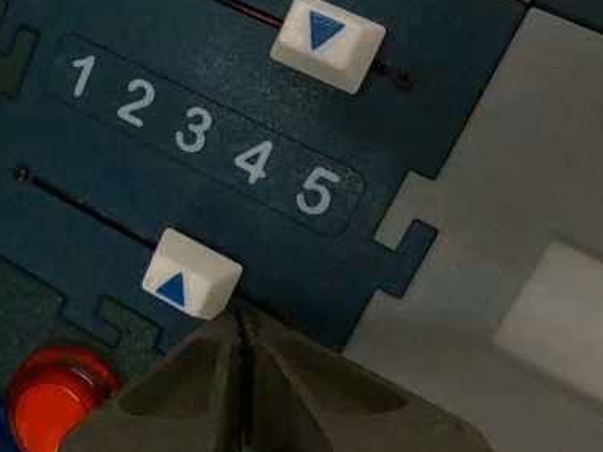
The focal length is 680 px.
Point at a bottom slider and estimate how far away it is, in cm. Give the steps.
Location: (191, 276)
Edges: (153, 257), (229, 297)
Apparent span = √((229 − 153)² + (297 − 257)²) = 86 px
Actual span ≈ 1.8 cm
Distance from the camera = focal length × actual span ÷ apparent span = 680 × 1.8 ÷ 86 = 14.2 cm
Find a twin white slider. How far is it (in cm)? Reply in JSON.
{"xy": [326, 43], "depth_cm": 12.5}
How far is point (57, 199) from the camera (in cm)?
16.2
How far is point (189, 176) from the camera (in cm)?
15.1
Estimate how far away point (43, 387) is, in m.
0.160
